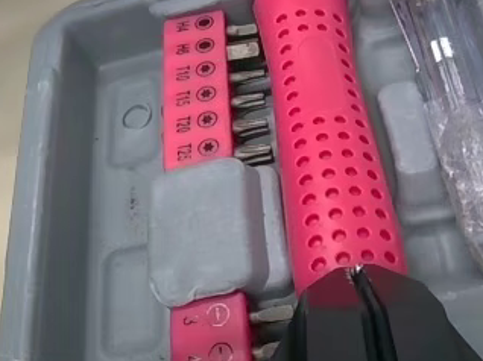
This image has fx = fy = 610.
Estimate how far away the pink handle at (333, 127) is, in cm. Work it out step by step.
True size ~ 2.0 cm
Endpoints: (275, 140), (367, 120)
Size in pixels = sqrt((367 - 275)**2 + (140 - 120)**2) = 94 px
Distance = focal length * true size / size in pixels = 610 * 2.0 / 94 = 13.0 cm
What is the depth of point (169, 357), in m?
0.128
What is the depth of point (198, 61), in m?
0.146
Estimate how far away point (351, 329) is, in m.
0.078
